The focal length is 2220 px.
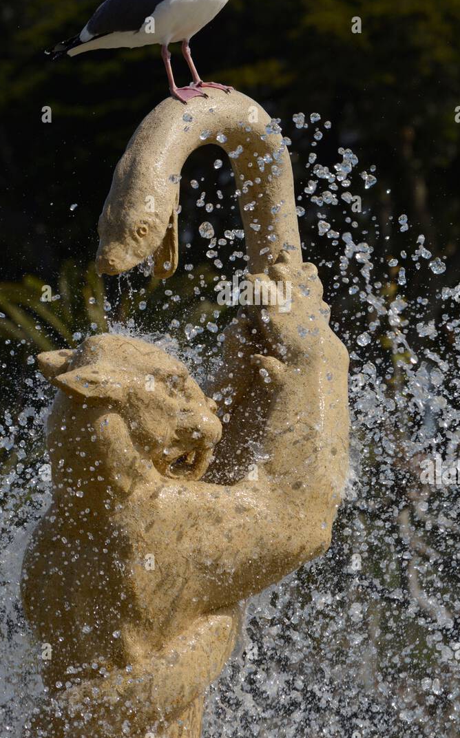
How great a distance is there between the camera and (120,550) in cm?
540

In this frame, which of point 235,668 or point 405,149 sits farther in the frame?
point 405,149

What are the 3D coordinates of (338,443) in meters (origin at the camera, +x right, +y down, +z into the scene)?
(0.30, 0.21, 6.18)

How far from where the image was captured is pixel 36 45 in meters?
22.8

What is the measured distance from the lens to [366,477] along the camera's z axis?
13.1 meters

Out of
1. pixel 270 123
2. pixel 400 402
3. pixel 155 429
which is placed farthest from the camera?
pixel 400 402

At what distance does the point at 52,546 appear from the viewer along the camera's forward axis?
18.3 feet

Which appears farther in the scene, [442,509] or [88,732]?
[442,509]

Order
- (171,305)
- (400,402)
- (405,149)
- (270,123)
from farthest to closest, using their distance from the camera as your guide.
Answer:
1. (405,149)
2. (171,305)
3. (400,402)
4. (270,123)

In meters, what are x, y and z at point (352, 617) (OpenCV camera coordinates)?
(0.50, 1.01, 9.06)

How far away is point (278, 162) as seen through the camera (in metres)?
6.74

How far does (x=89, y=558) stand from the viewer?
5.46 m

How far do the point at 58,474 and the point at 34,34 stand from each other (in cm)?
1795

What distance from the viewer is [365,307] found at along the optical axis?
17515mm

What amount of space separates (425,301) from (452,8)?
609 centimetres

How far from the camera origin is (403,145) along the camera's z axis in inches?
816

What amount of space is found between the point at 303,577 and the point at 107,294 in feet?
24.0

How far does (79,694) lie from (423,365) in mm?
2665

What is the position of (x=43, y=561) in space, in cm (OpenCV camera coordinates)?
(-47, 48, 559)

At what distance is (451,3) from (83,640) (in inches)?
637

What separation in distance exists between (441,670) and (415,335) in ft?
27.2

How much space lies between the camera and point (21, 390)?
15296 millimetres

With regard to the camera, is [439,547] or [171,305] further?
[171,305]
